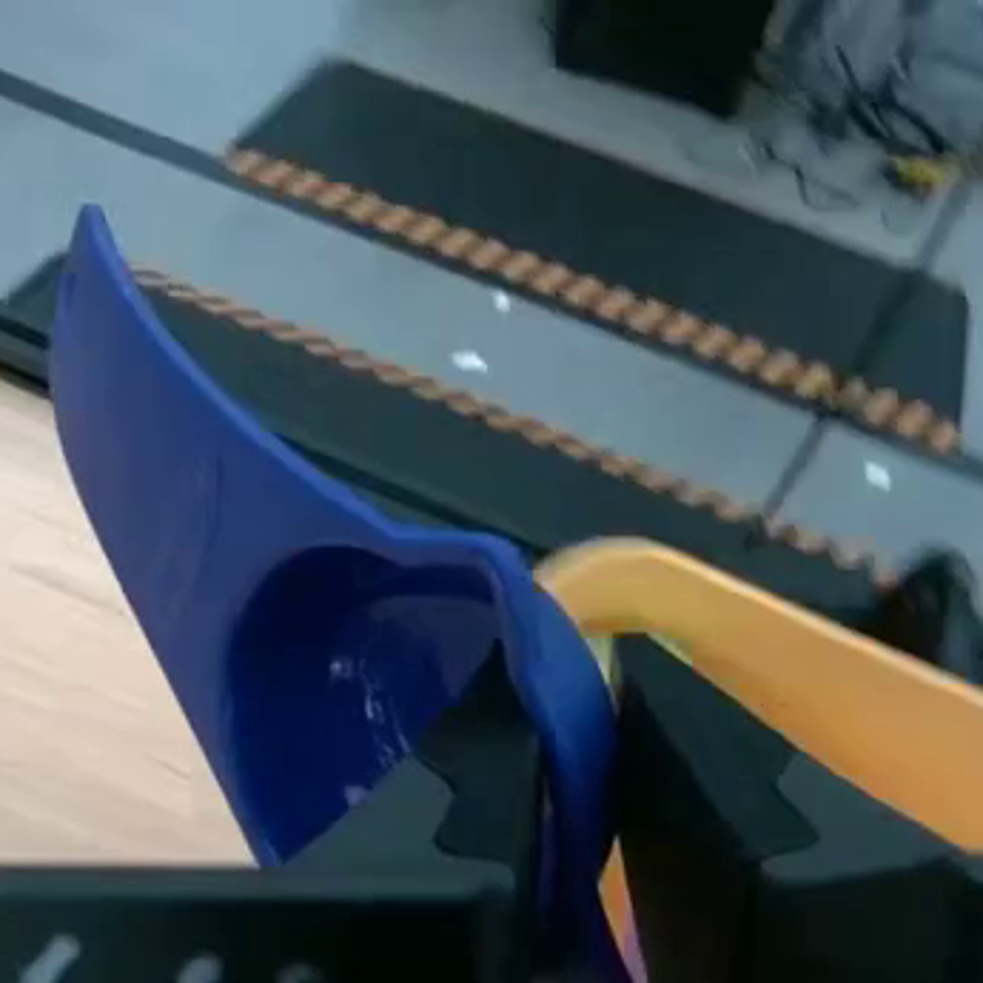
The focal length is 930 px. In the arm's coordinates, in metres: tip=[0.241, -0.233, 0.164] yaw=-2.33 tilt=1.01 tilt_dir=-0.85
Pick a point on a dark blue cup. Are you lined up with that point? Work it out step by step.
Dark blue cup: pixel (311, 685)
Going straight down, the gripper lands at: (421, 972)
Error right in the picture: about -0.029 m
Error up in the picture: about 0.000 m
Picture right, in the arm's axes = (cos(yaw), sin(yaw)) = (cos(-2.33), sin(-2.33)) = (-0.688, -0.725)
Picture up, in the arm's axes = (-sin(yaw), cos(yaw)) = (0.725, -0.688)
Move = error right * picture right + error up * picture up = -0.029 * (-0.688, -0.725) + 0.000 * (0.725, -0.688) = (0.020, 0.021) m
Goal = tip + move = (0.241, -0.233) + (0.020, 0.021) = (0.261, -0.212) m
Length of the move = sqrt(0.020^2 + 0.021^2) = 0.029 m
Lined up (within 0.02 m)? 0.029 >= 0.02, so no
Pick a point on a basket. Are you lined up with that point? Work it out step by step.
Basket: pixel (921, 725)
Going straight down, the gripper lands at: (421, 972)
Error right in the picture: about 0.124 m
Error up in the picture: about 0.050 m
Picture right, in the arm's axes = (cos(yaw), sin(yaw)) = (cos(-2.33), sin(-2.33)) = (-0.688, -0.725)
Picture up, in the arm's axes = (-sin(yaw), cos(yaw)) = (0.725, -0.688)
Move = error right * picture right + error up * picture up = 0.124 * (-0.688, -0.725) + 0.050 * (0.725, -0.688) = (-0.049, -0.124) m
Goal = tip + move = (0.241, -0.233) + (-0.049, -0.124) = (0.192, -0.357) m
Length of the move = sqrt((-0.049)^2 + (-0.124)^2) = 0.133 m
Lined up (within 0.02 m)? 0.133 >= 0.02, so no
